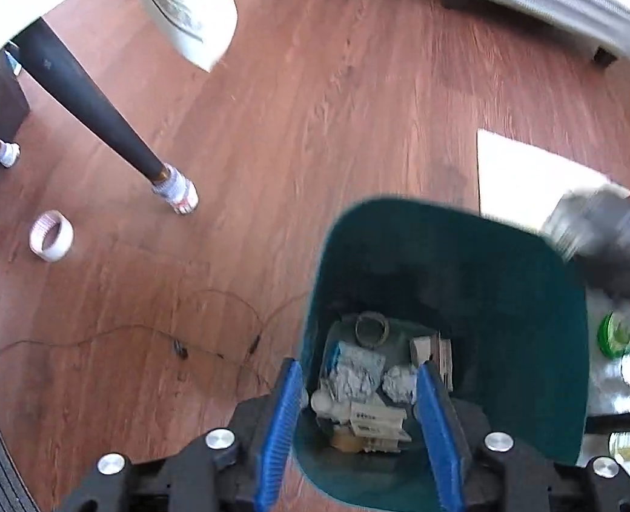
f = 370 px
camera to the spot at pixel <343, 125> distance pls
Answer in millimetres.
665 millimetres
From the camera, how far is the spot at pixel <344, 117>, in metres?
0.673 metres
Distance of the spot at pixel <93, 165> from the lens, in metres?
0.629 metres
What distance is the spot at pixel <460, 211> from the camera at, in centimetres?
26.9 centimetres
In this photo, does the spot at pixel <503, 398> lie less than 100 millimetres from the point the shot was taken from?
no
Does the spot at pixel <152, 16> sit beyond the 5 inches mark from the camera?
yes
